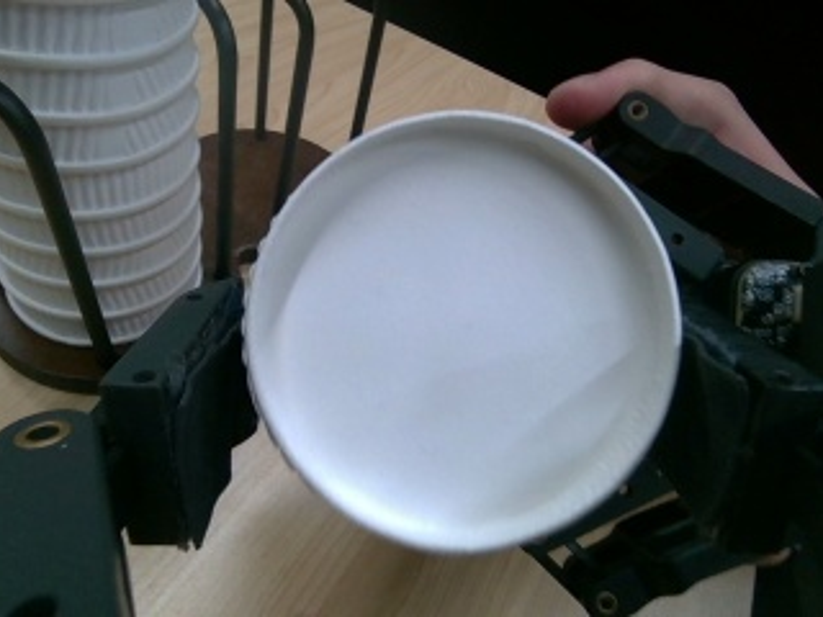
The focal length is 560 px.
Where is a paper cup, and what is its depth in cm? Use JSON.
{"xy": [461, 317], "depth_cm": 8.5}
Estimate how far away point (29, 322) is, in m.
0.22
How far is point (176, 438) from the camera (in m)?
0.07
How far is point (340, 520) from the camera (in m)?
0.21
